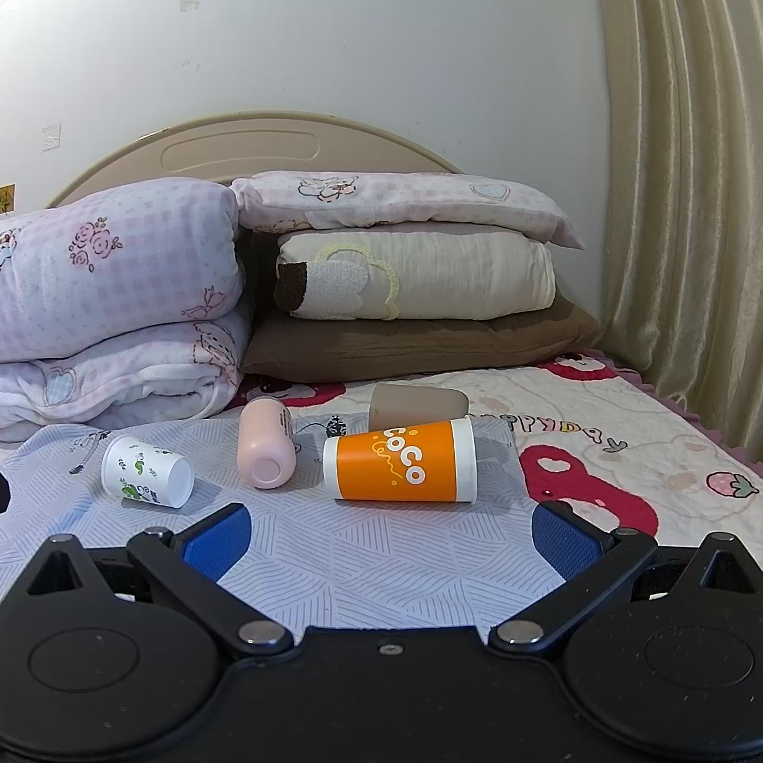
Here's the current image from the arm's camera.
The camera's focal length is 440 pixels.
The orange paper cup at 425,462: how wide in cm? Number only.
6.7
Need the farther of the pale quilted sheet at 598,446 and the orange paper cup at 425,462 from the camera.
pale quilted sheet
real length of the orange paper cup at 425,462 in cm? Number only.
13.6
